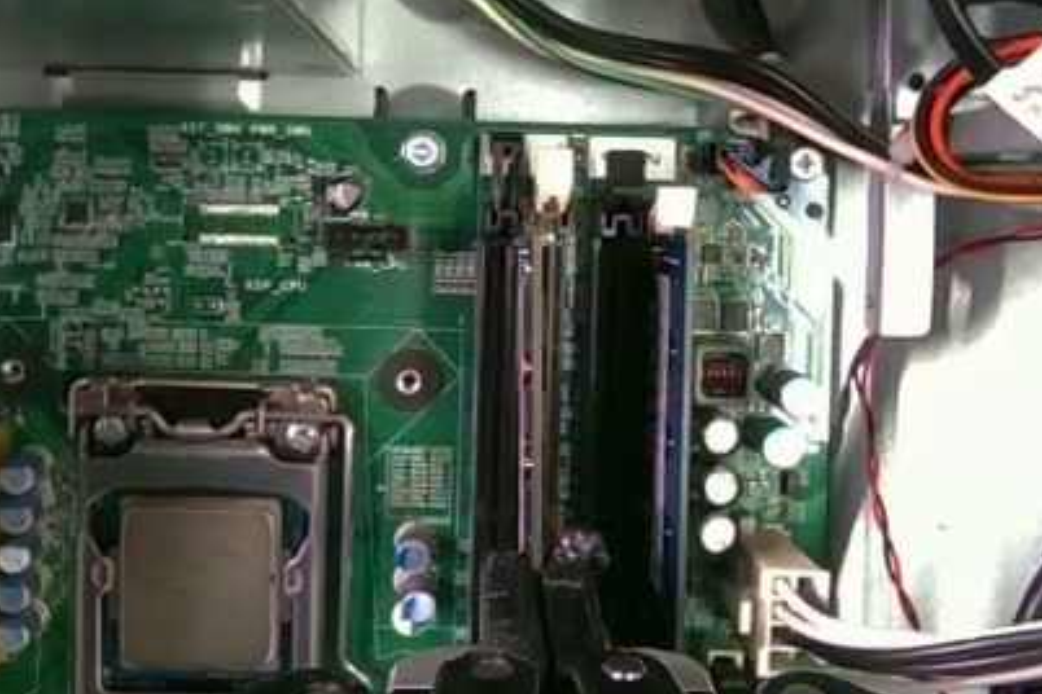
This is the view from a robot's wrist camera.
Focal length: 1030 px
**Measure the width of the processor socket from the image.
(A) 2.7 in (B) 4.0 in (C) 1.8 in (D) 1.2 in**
(D) 1.2 in

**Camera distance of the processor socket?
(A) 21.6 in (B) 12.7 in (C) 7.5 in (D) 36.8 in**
(C) 7.5 in

